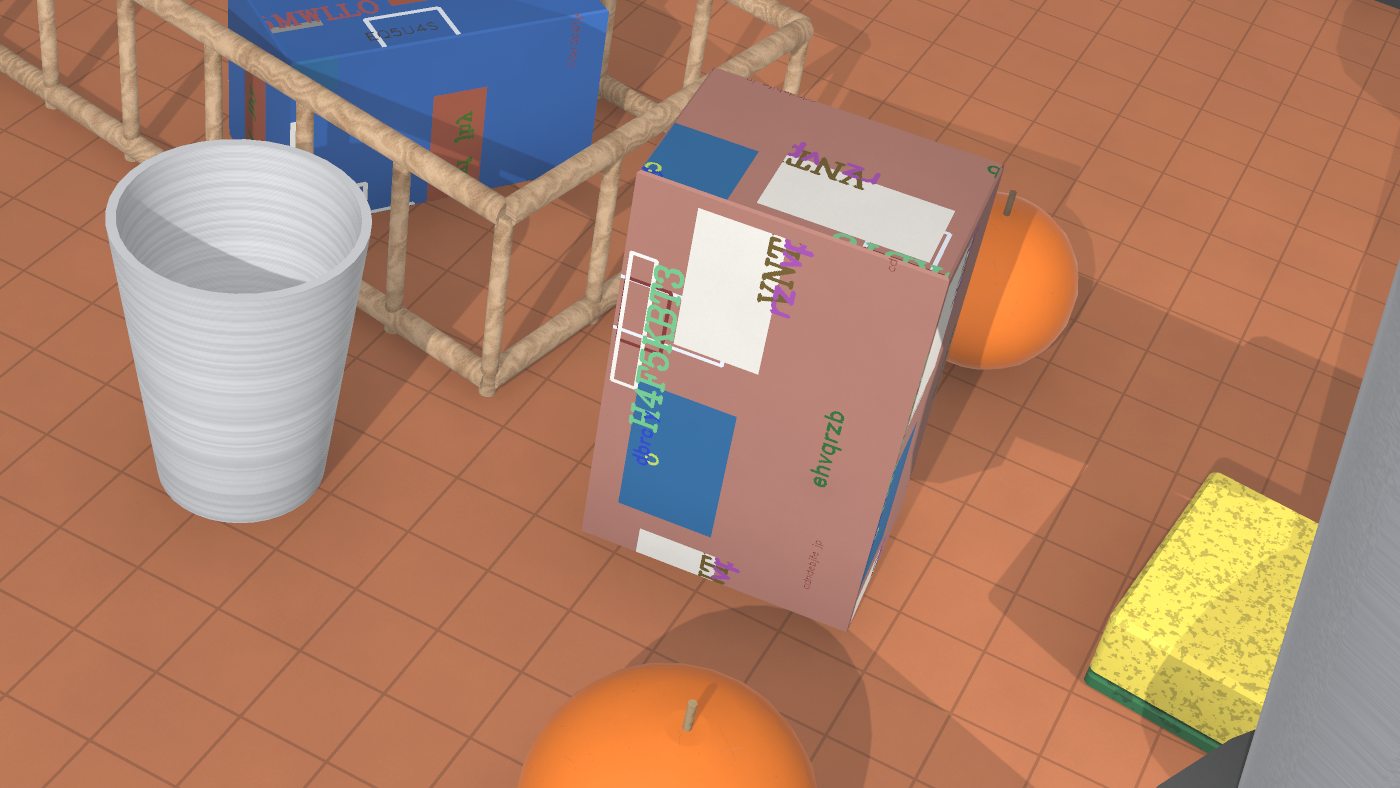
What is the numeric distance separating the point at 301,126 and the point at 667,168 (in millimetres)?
186

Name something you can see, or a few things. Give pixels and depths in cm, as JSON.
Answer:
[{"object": "cup", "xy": [239, 353], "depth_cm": 60.6}, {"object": "box", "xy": [780, 341], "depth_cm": 60.5}]

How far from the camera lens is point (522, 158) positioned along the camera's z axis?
815 mm

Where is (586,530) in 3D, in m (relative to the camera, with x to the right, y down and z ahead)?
(-0.038, 0.046, 0.685)

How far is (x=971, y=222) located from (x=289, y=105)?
0.278 m

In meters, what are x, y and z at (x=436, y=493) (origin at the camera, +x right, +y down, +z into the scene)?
(-0.089, 0.034, 0.690)

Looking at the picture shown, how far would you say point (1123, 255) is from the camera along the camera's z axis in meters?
0.847

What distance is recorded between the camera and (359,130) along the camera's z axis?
69.7 cm

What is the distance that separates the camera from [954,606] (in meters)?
0.686

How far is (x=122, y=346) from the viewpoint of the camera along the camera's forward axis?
72.0 cm

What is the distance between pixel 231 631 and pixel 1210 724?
30.8 cm

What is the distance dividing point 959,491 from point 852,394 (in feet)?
0.439

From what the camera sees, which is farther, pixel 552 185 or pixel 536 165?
pixel 536 165

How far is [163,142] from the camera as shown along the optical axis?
2.656 feet

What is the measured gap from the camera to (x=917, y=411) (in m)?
0.628

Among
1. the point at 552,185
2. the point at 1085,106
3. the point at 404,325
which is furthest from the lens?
the point at 1085,106

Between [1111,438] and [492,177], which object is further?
[492,177]

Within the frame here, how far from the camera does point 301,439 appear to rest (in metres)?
0.649
